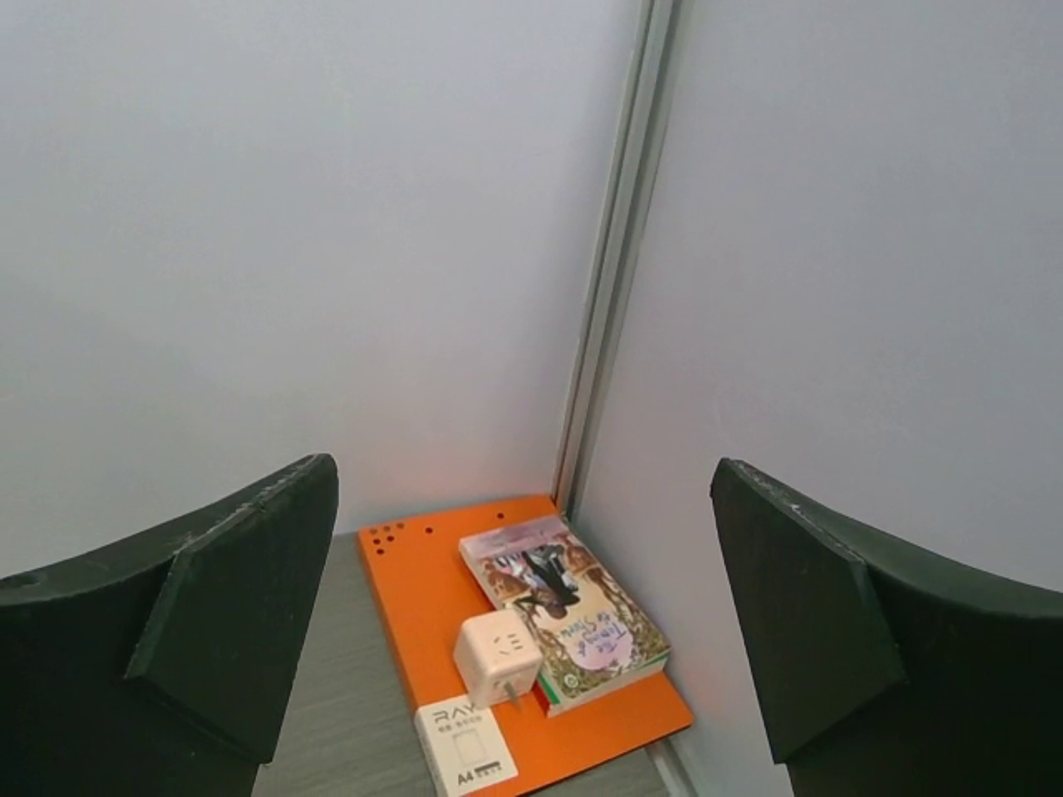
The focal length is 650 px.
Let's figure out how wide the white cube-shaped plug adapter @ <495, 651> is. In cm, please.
Something like 7.1 cm.
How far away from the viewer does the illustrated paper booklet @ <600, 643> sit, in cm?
Roughly 60.7 cm.
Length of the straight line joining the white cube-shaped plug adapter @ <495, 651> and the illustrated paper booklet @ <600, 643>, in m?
Estimated: 0.113 m.
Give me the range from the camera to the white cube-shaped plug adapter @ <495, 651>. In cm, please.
54.6 cm.
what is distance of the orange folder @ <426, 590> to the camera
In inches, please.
I'd say 25.7 in.
